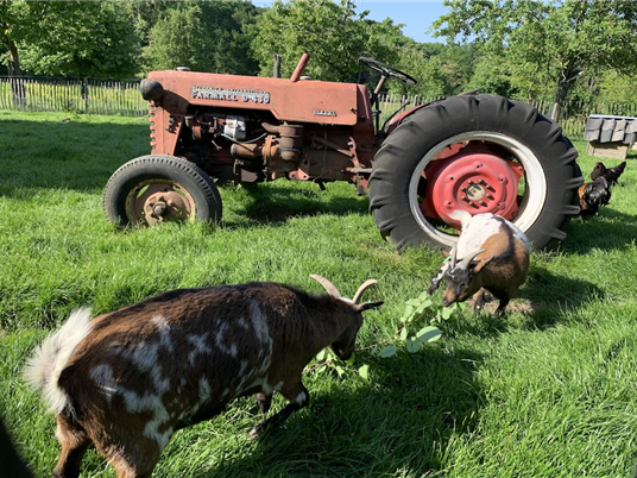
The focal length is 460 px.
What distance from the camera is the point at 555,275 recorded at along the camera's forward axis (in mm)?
4367

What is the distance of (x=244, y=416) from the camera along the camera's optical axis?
8.02 ft

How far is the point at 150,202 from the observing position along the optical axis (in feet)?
15.2

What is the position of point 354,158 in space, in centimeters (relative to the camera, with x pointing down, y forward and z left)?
(-92, 527, -41)

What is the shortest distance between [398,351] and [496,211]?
2.47 meters

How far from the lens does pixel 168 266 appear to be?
3593mm

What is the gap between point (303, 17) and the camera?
67.6ft

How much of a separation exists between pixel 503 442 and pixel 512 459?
10 cm

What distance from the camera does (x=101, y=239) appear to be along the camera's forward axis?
4177 mm

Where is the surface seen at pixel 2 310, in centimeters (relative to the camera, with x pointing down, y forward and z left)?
(48, 306, 210)

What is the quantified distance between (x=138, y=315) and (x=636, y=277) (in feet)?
14.4

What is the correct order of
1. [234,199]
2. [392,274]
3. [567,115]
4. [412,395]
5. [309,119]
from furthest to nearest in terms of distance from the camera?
[567,115]
[234,199]
[309,119]
[392,274]
[412,395]

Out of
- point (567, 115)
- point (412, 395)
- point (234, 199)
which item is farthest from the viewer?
point (567, 115)

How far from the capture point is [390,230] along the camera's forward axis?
4605 millimetres

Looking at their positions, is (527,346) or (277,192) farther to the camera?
(277,192)

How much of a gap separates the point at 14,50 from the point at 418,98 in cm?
2117

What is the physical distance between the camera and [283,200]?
21.2ft

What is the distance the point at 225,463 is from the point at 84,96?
22.0 meters

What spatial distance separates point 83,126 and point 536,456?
1499 centimetres

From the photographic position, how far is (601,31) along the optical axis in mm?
16554

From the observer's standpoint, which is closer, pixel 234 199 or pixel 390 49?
pixel 234 199

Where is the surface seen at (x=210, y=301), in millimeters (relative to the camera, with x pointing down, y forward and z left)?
(277, 2044, 478)

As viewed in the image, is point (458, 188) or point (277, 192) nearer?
point (458, 188)
